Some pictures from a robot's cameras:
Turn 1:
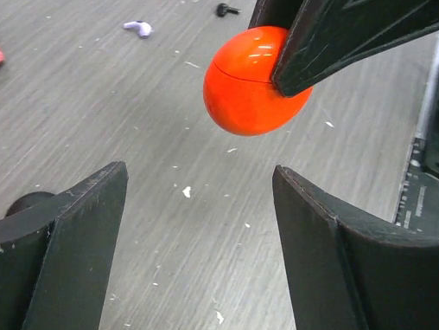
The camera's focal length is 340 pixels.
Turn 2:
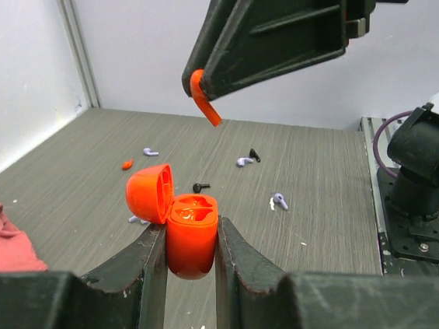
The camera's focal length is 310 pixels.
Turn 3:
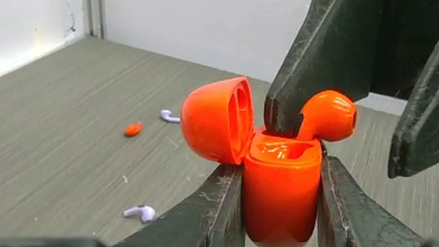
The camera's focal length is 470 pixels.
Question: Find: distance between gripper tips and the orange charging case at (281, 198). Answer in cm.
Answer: 3.2 centimetres

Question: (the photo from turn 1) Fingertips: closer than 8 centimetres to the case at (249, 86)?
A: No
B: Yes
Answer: B

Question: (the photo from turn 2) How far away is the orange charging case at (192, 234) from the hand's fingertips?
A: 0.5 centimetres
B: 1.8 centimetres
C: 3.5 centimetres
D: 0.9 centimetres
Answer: C

